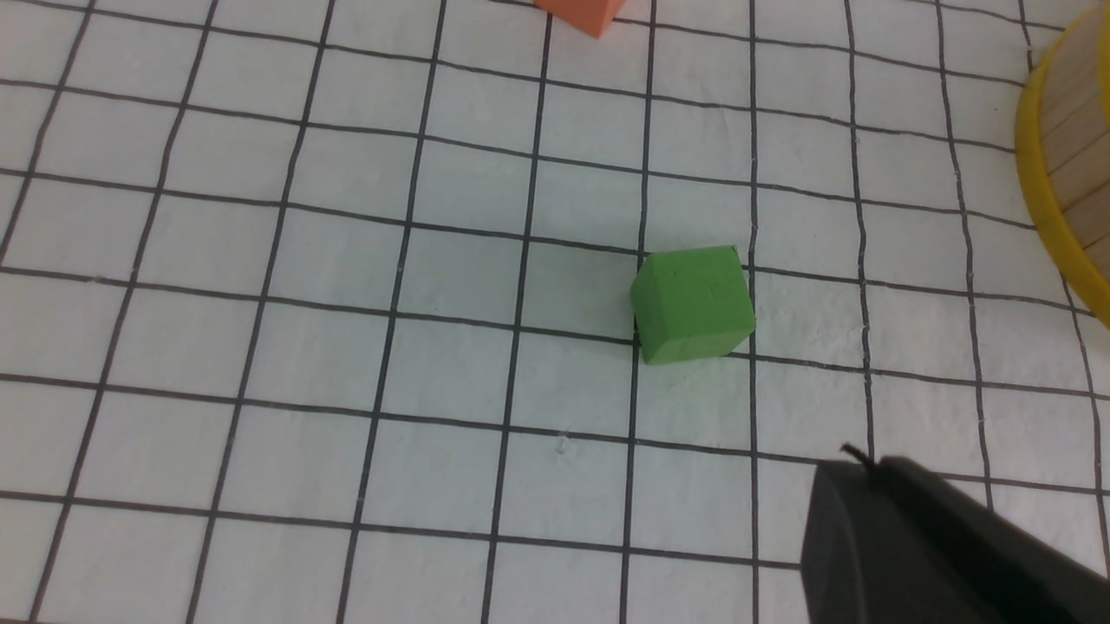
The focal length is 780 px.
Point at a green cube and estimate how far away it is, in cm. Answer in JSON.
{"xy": [691, 304], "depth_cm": 28.1}
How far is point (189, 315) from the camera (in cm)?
29.1
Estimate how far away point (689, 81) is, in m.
0.36
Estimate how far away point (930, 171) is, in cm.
36.6
